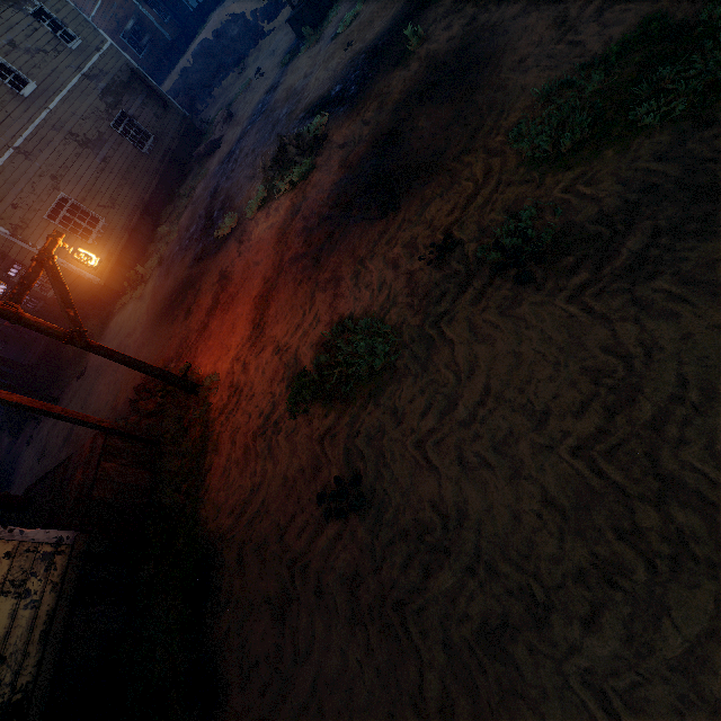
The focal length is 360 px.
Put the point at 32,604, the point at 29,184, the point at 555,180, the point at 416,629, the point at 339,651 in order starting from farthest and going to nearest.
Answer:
the point at 29,184 > the point at 32,604 > the point at 555,180 > the point at 339,651 > the point at 416,629

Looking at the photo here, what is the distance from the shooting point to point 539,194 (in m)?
4.05

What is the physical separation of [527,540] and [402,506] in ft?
3.70

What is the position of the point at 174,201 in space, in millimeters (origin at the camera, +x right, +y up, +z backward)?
(-8695, 7434, -16812)

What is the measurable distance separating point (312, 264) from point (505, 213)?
11.2ft

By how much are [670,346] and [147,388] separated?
859cm

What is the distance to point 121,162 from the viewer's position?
15.9 metres

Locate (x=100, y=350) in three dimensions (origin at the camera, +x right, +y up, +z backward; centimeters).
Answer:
(-413, 15, -574)

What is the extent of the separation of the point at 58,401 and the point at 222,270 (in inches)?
399

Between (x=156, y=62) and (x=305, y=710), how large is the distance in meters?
38.2

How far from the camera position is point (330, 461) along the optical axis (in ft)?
14.0

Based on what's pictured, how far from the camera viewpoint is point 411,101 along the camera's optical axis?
6.81 meters

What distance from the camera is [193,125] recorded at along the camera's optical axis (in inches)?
789

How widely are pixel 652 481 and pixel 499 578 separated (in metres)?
1.27

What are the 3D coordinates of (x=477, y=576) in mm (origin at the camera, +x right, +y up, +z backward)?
(912, -1687, -2818)

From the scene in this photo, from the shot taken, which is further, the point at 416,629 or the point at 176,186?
the point at 176,186

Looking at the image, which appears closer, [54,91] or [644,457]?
[644,457]

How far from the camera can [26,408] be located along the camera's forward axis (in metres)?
5.50

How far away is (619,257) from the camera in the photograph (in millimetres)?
3203

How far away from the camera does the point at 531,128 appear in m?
4.51

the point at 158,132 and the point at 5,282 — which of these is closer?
the point at 5,282

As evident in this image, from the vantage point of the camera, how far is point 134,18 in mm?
24016

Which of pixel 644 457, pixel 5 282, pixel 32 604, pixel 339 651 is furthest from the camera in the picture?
pixel 5 282
